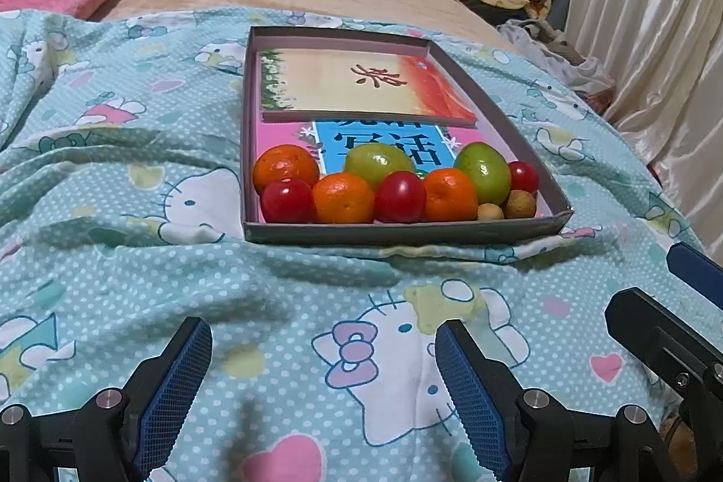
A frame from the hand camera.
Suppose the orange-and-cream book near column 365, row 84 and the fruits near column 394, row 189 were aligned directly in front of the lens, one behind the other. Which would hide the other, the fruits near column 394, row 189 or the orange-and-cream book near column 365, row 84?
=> the fruits
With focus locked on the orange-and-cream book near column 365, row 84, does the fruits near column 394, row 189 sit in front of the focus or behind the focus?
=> in front of the focus
